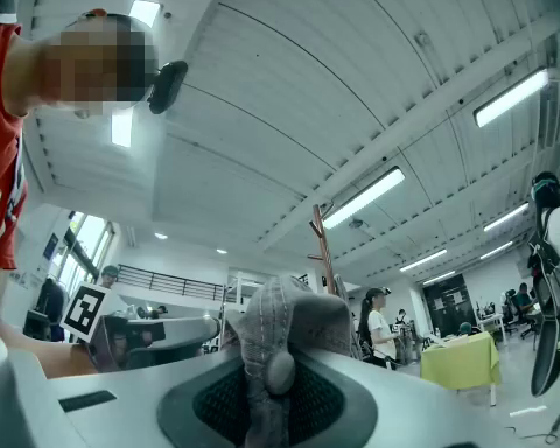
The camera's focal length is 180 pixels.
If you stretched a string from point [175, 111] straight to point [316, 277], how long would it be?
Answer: Roughly 148.6 in
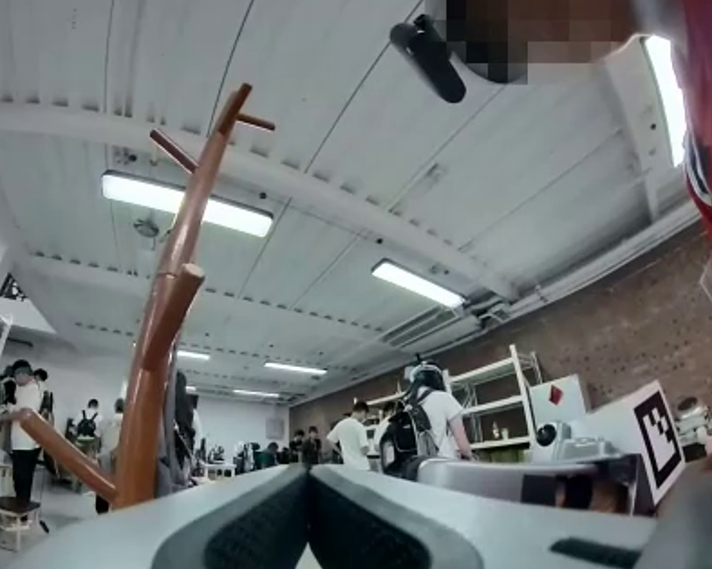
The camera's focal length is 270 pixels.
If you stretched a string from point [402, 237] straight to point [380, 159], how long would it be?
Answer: Roughly 27.4 in
